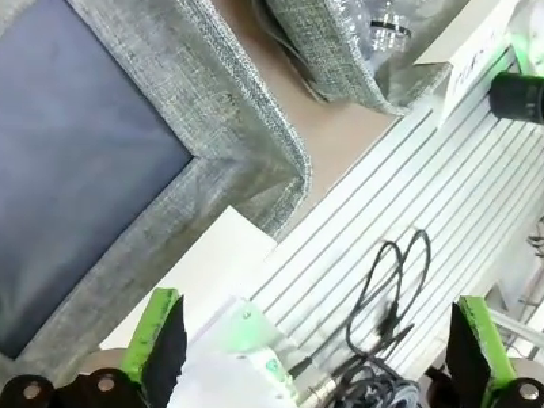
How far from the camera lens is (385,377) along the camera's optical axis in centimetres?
71.9

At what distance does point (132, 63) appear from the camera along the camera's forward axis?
0.306m

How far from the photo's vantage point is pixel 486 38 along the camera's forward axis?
374 mm

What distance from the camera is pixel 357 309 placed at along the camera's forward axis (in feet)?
2.279

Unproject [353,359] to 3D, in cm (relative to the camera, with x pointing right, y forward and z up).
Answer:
(11.9, 69.8, -23.2)

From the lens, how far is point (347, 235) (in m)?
0.656

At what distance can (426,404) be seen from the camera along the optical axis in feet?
2.660

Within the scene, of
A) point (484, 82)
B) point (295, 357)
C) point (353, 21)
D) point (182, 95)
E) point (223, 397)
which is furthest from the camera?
point (484, 82)

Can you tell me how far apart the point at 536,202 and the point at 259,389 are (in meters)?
0.706

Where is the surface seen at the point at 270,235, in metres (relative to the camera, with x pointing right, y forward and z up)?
(-0.001, 0.309, -0.020)

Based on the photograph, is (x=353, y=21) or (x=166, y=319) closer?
(x=166, y=319)

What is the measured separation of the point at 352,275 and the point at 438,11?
0.387 metres

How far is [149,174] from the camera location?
345mm

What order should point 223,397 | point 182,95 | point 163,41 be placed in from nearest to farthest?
point 163,41
point 182,95
point 223,397

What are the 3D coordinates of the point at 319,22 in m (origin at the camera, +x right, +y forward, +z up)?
(0.029, 0.290, 0.113)

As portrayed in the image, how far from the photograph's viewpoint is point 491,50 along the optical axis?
401mm

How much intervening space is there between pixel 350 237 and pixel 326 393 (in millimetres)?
239

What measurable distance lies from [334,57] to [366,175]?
1.163ft

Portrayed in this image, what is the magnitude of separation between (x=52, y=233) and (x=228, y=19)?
20.1 centimetres

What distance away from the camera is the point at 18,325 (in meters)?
0.322

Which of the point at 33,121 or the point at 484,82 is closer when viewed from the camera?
the point at 33,121

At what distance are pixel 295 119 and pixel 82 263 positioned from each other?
0.661ft

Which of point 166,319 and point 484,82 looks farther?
point 484,82
